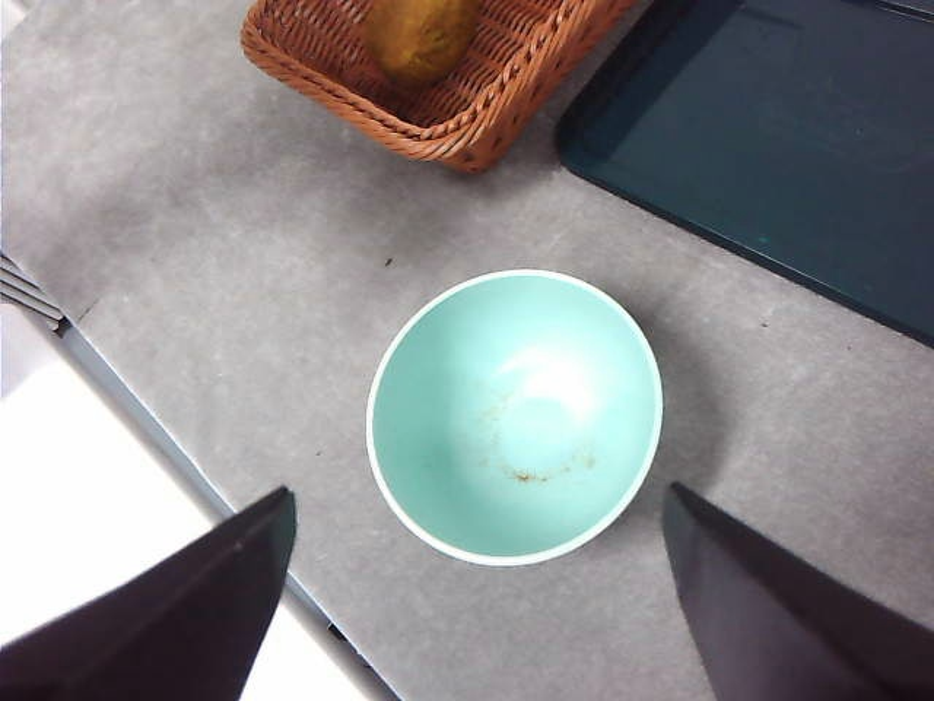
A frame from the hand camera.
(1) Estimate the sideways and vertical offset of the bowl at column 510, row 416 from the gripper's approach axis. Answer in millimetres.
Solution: right by 15, then down by 73
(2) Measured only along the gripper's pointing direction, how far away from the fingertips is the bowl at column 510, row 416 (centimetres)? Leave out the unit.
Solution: 17.9
